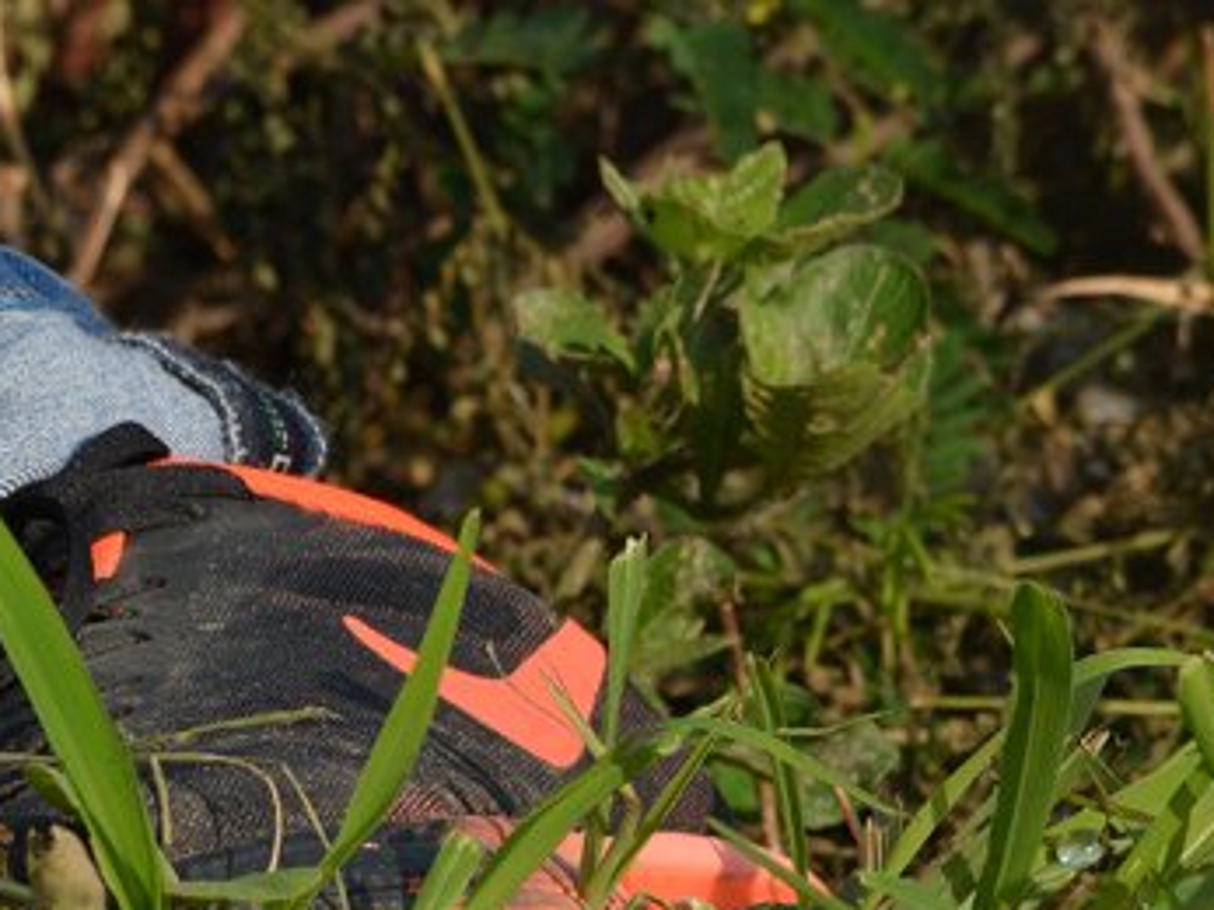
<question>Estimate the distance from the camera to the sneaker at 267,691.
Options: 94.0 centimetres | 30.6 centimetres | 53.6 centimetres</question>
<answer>94.0 centimetres</answer>
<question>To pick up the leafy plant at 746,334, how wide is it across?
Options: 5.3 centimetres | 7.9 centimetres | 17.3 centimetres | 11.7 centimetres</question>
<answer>7.9 centimetres</answer>
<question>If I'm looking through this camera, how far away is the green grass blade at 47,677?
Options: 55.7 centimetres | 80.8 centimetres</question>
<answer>80.8 centimetres</answer>
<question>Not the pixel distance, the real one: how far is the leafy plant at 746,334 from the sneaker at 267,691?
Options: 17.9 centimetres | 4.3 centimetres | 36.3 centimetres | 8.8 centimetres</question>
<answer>17.9 centimetres</answer>
